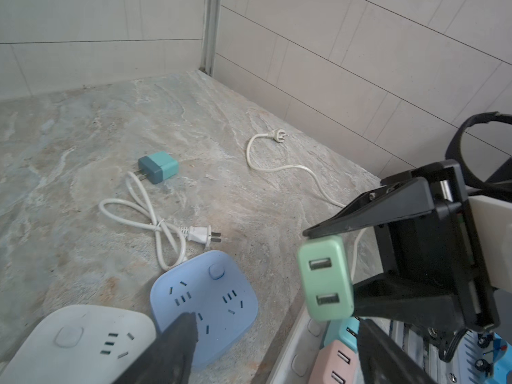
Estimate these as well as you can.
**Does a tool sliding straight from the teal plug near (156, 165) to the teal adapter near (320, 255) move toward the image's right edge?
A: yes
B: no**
A

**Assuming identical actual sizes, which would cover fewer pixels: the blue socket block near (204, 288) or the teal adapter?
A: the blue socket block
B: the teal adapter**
A

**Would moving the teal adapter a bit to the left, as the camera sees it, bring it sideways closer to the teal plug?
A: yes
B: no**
A

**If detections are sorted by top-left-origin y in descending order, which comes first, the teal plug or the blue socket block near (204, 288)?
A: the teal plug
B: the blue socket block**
B

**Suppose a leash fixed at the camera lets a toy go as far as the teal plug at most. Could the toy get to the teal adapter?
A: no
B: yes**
B

